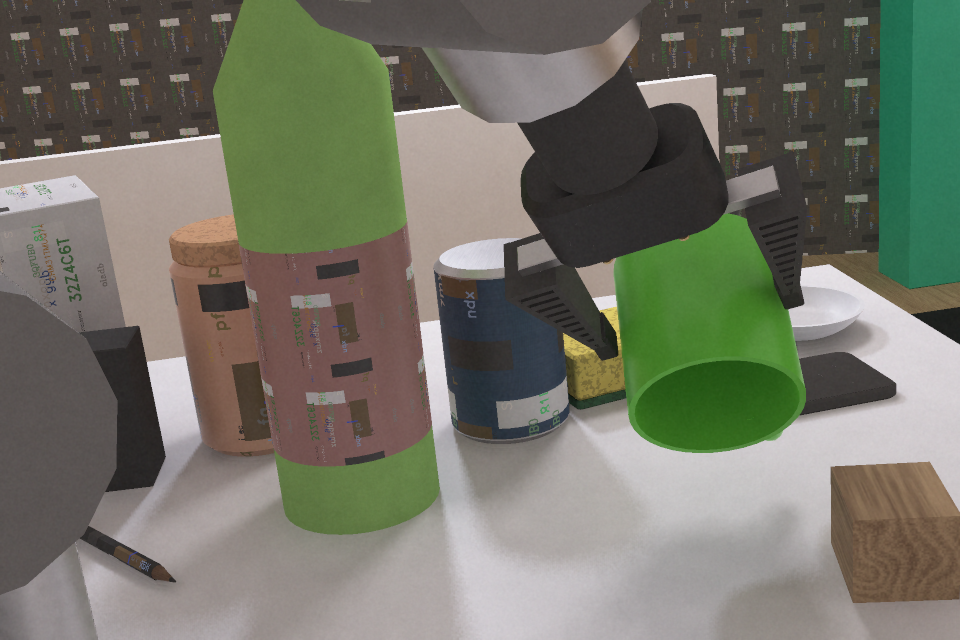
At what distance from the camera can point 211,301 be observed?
0.70 meters

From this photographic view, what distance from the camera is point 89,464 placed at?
367 mm

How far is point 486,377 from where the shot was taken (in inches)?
27.72

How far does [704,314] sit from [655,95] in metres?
0.73

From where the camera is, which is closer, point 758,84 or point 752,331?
point 752,331

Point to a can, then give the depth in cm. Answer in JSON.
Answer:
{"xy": [496, 351], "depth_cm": 69.7}

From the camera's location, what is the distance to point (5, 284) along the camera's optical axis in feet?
1.17

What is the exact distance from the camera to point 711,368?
0.62 m

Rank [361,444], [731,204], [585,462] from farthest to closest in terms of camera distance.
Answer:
[585,462] → [361,444] → [731,204]

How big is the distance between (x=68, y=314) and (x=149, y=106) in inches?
128.75

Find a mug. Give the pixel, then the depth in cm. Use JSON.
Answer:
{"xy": [704, 322], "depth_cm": 53.8}

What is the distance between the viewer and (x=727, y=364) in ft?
2.02

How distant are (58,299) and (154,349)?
1.607 feet

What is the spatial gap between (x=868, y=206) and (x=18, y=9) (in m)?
2.72

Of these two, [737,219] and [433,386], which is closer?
[737,219]

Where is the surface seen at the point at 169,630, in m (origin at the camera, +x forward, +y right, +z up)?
(0.562, -0.146, -0.146)

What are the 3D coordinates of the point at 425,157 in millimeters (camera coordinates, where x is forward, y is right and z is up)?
(1219, -55, 165)

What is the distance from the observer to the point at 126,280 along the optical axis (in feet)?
3.98

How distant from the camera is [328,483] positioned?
24.59 inches
